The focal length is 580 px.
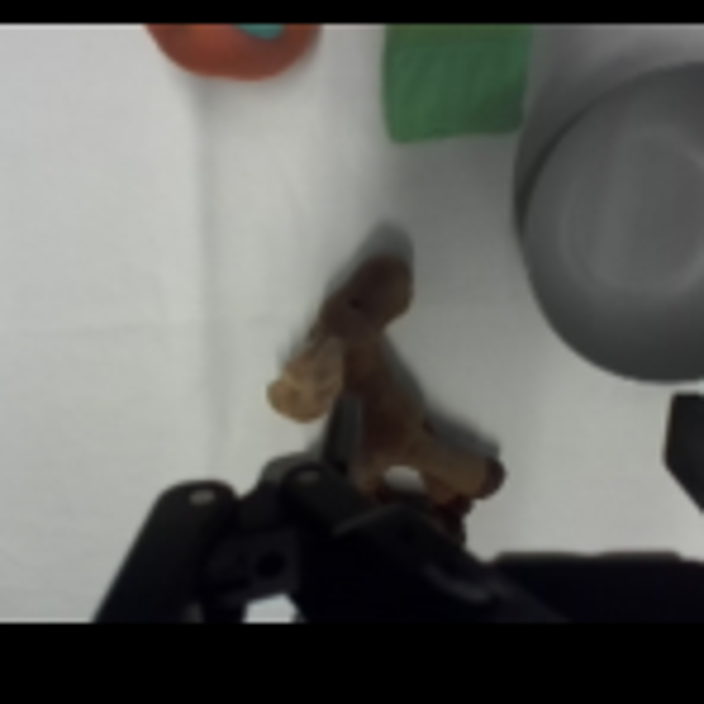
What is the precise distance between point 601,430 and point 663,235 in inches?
5.73

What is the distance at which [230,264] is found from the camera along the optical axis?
0.397 meters

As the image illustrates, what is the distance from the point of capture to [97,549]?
1.601 ft

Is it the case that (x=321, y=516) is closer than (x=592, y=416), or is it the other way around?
(x=321, y=516)

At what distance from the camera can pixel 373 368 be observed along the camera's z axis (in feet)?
1.173

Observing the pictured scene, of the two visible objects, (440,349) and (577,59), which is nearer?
(577,59)

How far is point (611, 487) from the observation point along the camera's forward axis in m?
0.420

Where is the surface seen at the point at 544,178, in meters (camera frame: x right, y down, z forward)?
(0.116, -0.105, 0.333)

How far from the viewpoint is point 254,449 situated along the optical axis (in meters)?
0.443

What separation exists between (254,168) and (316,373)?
0.139 m

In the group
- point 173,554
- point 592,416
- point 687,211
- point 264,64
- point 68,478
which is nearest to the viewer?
point 173,554

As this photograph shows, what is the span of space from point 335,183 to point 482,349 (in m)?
0.151

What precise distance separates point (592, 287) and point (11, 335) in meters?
0.402

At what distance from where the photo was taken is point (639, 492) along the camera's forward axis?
41.9cm

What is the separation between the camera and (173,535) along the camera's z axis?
0.318 ft

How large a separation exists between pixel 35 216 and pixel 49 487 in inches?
8.15

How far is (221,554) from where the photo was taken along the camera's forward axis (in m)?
0.100

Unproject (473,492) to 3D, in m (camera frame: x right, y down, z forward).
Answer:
(0.084, 0.097, 0.394)

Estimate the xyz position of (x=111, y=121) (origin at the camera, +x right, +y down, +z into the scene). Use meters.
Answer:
(-0.150, -0.146, 0.375)

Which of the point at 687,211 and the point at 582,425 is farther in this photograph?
the point at 582,425

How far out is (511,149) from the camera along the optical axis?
35.2cm

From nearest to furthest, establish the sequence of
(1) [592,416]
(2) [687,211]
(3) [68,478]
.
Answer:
(2) [687,211], (1) [592,416], (3) [68,478]

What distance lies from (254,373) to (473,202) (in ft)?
0.637
